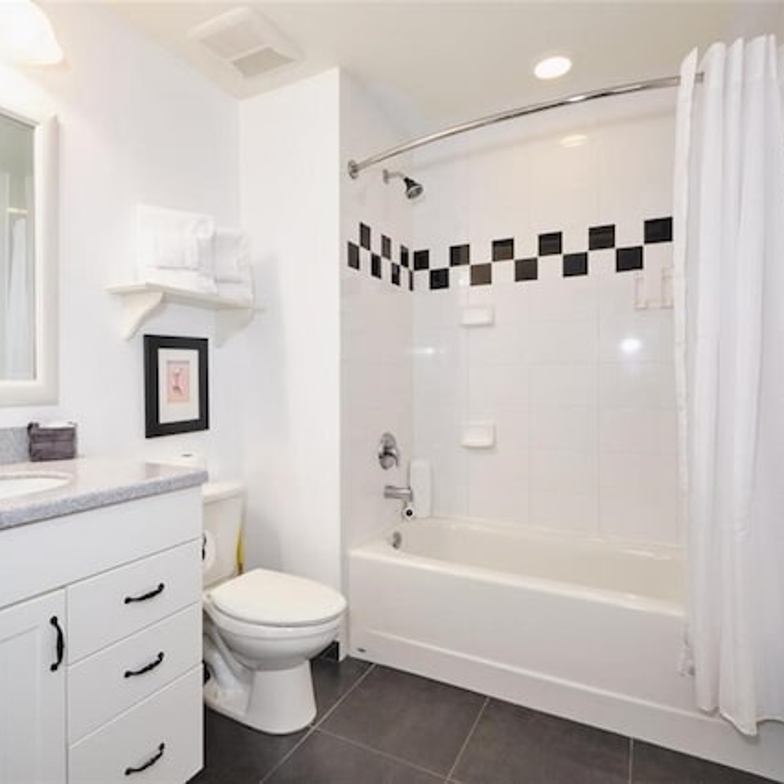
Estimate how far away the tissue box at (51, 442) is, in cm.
145.7
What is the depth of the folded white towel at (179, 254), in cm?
174.3
